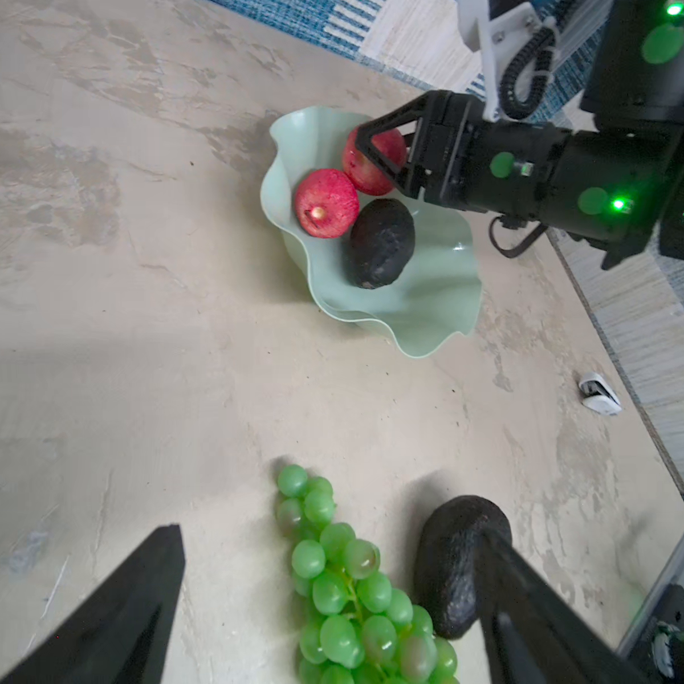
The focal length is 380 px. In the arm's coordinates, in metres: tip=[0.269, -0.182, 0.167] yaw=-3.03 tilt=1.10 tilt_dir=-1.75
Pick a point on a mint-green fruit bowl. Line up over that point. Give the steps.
Mint-green fruit bowl: at (420, 309)
Spot straight below the gripper: (181, 571)
Offset right in the picture ~ 0.179 m
Offset up in the picture ~ 0.203 m
Picture right, in the arm's axes = (cos(yaw), sin(yaw)) = (cos(-3.03), sin(-3.03)) = (-0.994, -0.111)
Picture up, in the arm's axes = (-sin(yaw), cos(yaw)) = (0.111, -0.994)
Move = offset right * picture right + offset up * picture up = 0.179 * (-0.994, -0.111) + 0.203 * (0.111, -0.994) = (-0.155, -0.222) m
New position = tip + move = (0.269, -0.182) + (-0.155, -0.222) = (0.114, -0.404) m
Length of the move = sqrt((-0.155)**2 + (-0.222)**2) = 0.271 m
Already lined up (within 0.02 m)? 0.271 >= 0.02, so no
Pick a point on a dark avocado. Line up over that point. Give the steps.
Dark avocado: at (443, 561)
Spot straight below the gripper: (181, 571)
Offset right in the picture ~ 0.161 m
Offset up in the picture ~ 0.005 m
Picture right, in the arm's axes = (cos(yaw), sin(yaw)) = (cos(-3.03), sin(-3.03)) = (-0.994, -0.111)
Picture up, in the arm's axes = (-sin(yaw), cos(yaw)) = (0.111, -0.994)
Move = offset right * picture right + offset up * picture up = 0.161 * (-0.994, -0.111) + 0.005 * (0.111, -0.994) = (-0.159, -0.023) m
New position = tip + move = (0.269, -0.182) + (-0.159, -0.023) = (0.110, -0.205) m
Length of the move = sqrt((-0.159)**2 + (-0.023)**2) = 0.161 m
Already lined up (within 0.02 m)? 0.161 >= 0.02, so no
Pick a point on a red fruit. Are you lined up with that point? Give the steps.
Red fruit: at (325, 200)
Spot straight below the gripper: (181, 571)
Offset right in the picture ~ 0.058 m
Offset up in the picture ~ 0.252 m
Picture right, in the arm's axes = (cos(yaw), sin(yaw)) = (cos(-3.03), sin(-3.03)) = (-0.994, -0.111)
Picture up, in the arm's axes = (-sin(yaw), cos(yaw)) = (0.111, -0.994)
Move = offset right * picture right + offset up * picture up = 0.058 * (-0.994, -0.111) + 0.252 * (0.111, -0.994) = (-0.030, -0.257) m
New position = tip + move = (0.269, -0.182) + (-0.030, -0.257) = (0.239, -0.439) m
Length of the move = sqrt((-0.030)**2 + (-0.257)**2) = 0.259 m
Lined up (within 0.02 m)? 0.259 >= 0.02, so no
